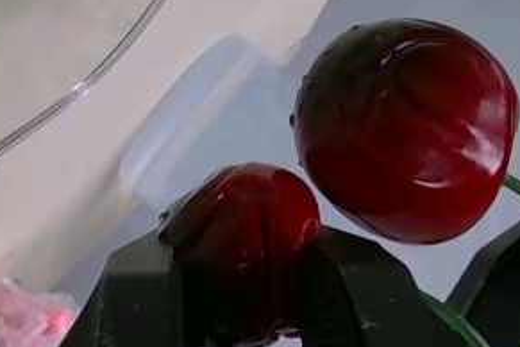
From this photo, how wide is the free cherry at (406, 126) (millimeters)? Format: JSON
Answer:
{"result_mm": 29}
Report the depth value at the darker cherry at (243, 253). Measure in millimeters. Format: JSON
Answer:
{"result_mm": 89}
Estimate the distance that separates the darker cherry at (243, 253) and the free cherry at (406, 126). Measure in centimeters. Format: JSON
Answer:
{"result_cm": 2.6}
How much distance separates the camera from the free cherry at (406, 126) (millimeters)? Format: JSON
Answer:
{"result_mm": 86}
